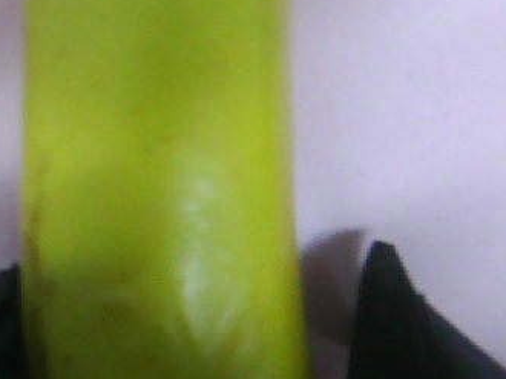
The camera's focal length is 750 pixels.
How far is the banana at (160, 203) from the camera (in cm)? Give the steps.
Real size: about 3.8 cm
Endpoints: (23, 222), (290, 186)
Size in the image = sqrt((290 - 23)^2 + (222 - 186)^2) = 269 px
Distance from the camera = focal length * real size / size in the image = 750 * 3.8 / 269 = 10.6 cm
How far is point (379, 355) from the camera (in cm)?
11.2
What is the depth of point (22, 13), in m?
0.12
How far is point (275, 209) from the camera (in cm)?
10.4
